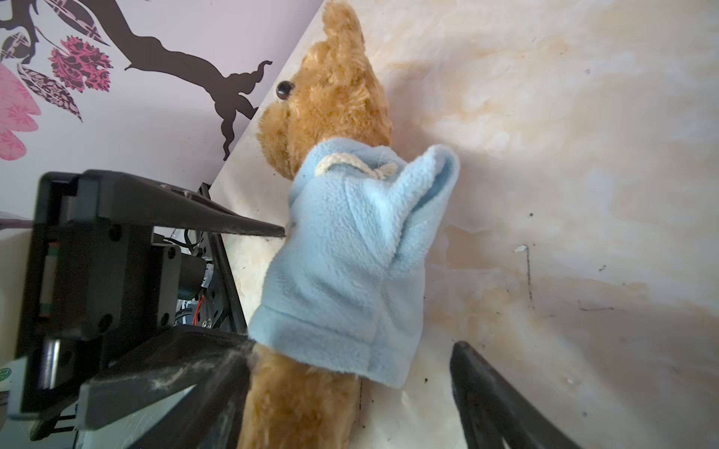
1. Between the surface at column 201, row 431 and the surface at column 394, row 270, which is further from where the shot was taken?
surface at column 394, row 270
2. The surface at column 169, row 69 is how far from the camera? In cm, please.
52.0
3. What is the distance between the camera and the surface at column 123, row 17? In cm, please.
45.6
